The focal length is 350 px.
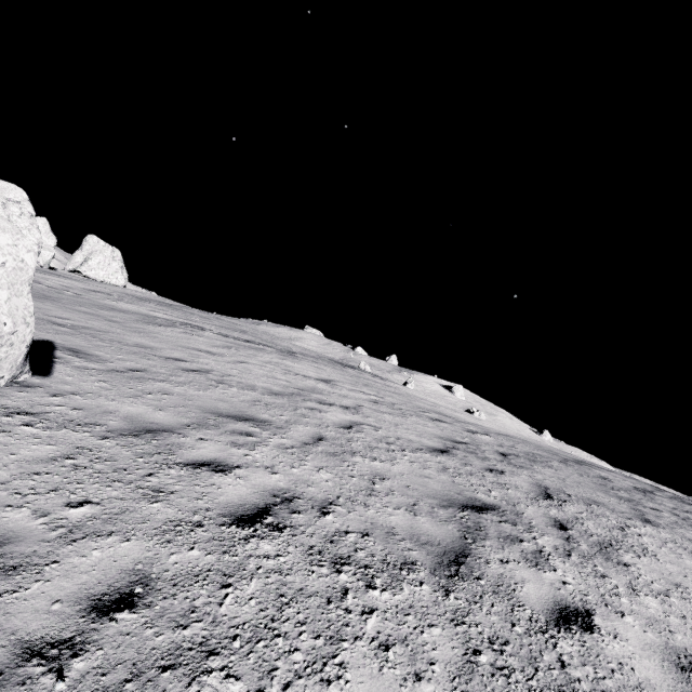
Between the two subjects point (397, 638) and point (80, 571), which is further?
point (397, 638)

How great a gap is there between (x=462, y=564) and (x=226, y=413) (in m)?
4.36

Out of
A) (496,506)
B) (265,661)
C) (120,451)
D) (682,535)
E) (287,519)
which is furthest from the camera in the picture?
(682,535)

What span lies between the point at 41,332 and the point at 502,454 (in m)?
11.8

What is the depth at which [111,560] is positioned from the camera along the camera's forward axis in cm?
251

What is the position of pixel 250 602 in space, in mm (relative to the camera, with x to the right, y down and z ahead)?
(-695, 1864, 2512)

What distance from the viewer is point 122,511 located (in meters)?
3.03

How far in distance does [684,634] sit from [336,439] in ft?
16.1

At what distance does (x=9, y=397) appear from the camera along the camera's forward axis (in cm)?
445

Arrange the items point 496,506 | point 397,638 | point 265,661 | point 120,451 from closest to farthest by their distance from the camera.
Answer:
point 265,661
point 397,638
point 120,451
point 496,506

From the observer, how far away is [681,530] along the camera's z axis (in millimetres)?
7090

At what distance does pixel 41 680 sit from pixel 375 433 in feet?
21.2

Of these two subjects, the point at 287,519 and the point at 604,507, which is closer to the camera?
the point at 287,519

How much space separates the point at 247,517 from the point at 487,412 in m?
80.5

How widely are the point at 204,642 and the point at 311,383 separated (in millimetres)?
9378

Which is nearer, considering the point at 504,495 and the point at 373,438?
the point at 504,495

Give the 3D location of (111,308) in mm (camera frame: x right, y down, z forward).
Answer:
(-9979, -1590, 14750)

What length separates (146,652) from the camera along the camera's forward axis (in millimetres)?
1984

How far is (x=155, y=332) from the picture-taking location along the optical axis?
1218cm

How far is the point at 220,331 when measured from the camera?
17.5 meters

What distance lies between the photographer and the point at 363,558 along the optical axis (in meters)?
3.39

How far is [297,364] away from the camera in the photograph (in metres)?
14.1

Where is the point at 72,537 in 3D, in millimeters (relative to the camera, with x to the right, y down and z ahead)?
(-2057, 1446, 2607)
